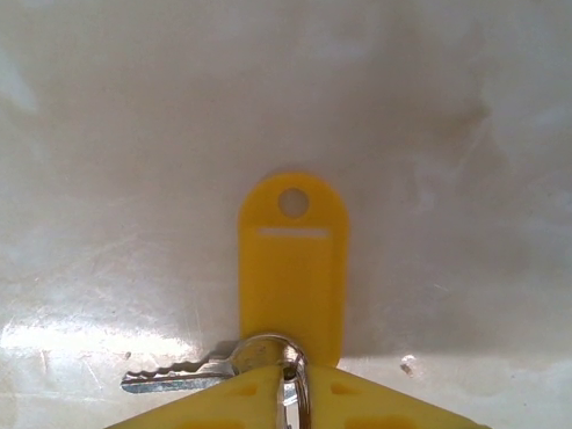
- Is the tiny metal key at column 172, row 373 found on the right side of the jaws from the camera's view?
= no
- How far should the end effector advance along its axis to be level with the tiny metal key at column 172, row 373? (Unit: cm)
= 0.8
